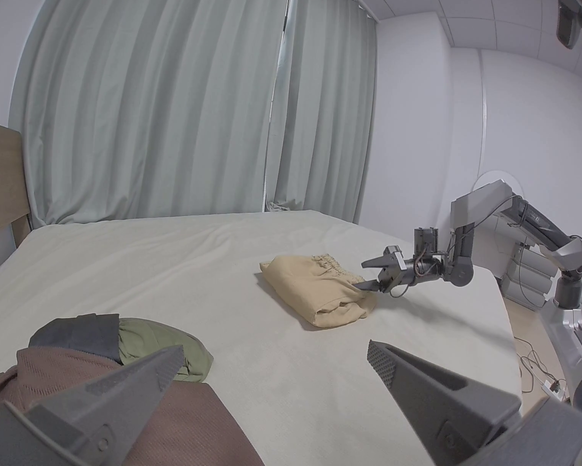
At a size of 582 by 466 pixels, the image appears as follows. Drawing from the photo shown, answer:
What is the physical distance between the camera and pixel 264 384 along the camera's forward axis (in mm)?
217

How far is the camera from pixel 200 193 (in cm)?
112.3

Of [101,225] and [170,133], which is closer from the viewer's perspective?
[101,225]

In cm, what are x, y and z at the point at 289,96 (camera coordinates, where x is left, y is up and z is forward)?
(-0.7, 101.5, 131.8)

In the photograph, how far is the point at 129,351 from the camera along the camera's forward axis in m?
0.168

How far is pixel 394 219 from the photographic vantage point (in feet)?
6.745

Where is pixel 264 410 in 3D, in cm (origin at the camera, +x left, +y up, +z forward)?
(2.7, -21.2, 18.1)

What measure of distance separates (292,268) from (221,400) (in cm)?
31.0

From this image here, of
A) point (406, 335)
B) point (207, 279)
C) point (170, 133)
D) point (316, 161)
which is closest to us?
point (406, 335)

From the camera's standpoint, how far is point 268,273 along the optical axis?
44.8 cm

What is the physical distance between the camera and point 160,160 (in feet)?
2.948

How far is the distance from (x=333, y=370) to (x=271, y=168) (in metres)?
1.365

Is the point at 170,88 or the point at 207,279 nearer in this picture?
the point at 207,279

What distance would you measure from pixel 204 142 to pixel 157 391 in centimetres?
122.5

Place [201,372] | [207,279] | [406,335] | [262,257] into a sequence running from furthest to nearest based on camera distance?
[262,257]
[207,279]
[406,335]
[201,372]

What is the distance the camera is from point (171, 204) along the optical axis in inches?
40.45

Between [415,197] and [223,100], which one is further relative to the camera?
[415,197]

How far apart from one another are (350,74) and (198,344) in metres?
2.343

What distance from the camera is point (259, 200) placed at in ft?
4.701

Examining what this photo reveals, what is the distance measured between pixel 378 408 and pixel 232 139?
1.336 meters

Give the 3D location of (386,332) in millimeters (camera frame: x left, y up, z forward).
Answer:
(-197, -197, 353)

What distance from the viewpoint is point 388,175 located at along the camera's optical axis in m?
2.035

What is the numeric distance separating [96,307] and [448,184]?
258.5 centimetres
